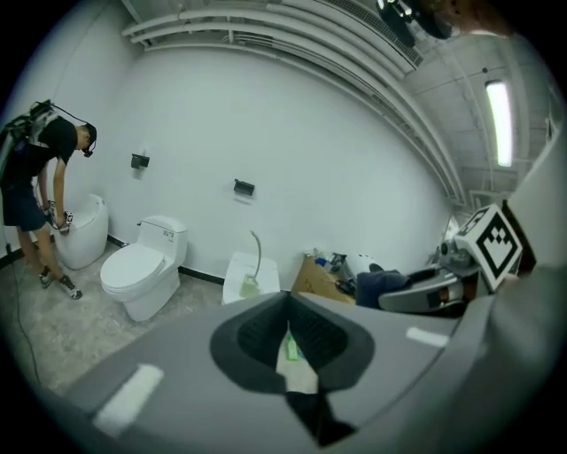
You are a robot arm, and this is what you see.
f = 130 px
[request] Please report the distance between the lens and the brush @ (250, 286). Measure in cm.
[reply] ~71.3 cm.
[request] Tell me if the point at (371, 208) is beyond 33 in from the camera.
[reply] Yes.
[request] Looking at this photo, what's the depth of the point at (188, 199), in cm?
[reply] ~107.9 cm.
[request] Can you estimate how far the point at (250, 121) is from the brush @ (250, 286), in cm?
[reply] ~136.1 cm.
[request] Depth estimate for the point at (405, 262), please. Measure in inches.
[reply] ~75.4 in.
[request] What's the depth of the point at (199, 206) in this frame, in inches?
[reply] ~43.9 in.
